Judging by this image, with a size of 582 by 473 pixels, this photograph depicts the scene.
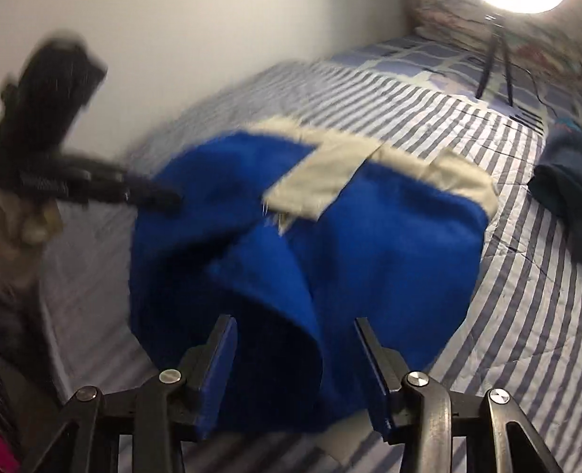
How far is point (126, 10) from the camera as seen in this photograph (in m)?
0.350

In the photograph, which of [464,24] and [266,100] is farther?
[464,24]

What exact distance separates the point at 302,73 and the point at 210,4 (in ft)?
0.843

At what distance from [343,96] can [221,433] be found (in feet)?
1.660

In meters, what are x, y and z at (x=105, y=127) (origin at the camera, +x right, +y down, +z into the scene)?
(-0.350, -0.211, 0.452)

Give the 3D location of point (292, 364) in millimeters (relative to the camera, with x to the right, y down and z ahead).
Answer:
(1, 70, 151)

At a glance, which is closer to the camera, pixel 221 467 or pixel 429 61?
pixel 221 467

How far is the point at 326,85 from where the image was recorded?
0.511 meters

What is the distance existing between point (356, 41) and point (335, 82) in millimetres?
431

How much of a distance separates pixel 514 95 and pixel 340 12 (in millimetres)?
531

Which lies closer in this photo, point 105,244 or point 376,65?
point 105,244

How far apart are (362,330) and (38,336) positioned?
359 millimetres

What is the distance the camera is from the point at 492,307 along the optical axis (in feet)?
0.666

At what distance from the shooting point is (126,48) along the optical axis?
397mm

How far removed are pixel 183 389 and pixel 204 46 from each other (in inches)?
24.93

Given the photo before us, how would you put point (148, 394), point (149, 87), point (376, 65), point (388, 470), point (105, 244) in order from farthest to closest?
1. point (376, 65)
2. point (149, 87)
3. point (105, 244)
4. point (388, 470)
5. point (148, 394)

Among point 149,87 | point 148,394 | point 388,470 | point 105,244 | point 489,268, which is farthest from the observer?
point 149,87

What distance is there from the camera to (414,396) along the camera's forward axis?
0.069m

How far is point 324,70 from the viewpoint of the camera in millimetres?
569

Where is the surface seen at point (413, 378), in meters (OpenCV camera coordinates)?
(0.037, 0.042, 0.075)

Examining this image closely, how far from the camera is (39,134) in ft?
0.442

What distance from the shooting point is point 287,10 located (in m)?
0.570

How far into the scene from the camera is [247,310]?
0.152 meters
